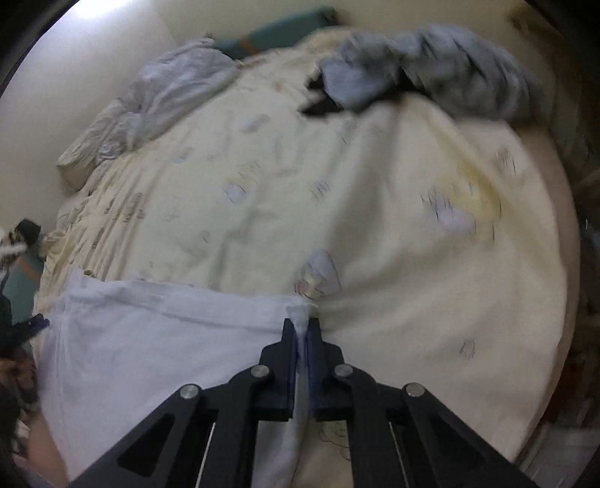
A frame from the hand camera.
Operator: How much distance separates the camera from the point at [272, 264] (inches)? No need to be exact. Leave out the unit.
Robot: 6
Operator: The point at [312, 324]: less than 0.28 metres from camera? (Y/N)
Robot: Y
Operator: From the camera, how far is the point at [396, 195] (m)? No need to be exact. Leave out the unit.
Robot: 0.15
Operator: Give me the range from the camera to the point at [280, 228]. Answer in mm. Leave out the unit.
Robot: 178
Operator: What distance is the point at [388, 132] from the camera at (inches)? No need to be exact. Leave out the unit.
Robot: 8
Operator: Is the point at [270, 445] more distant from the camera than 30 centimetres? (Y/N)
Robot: N
